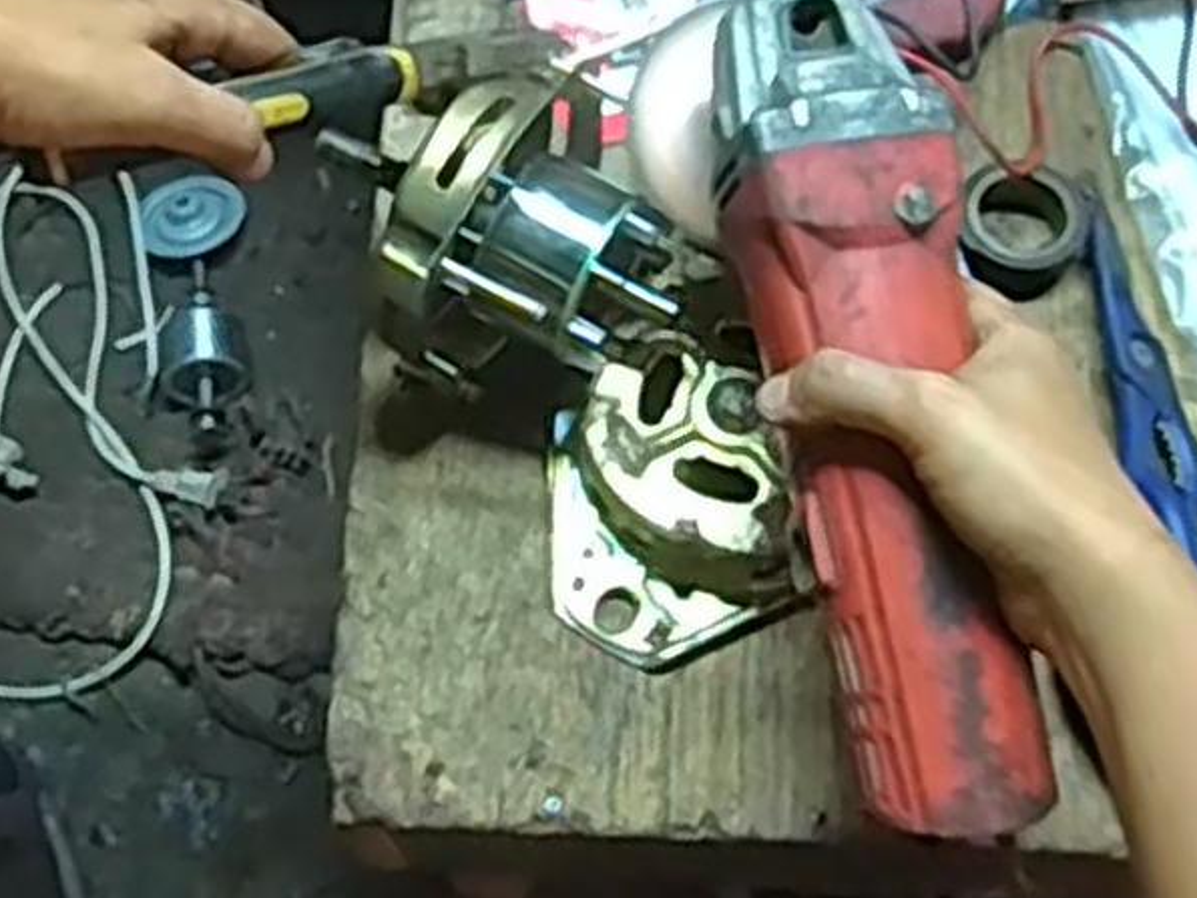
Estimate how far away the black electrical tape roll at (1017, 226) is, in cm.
62.8
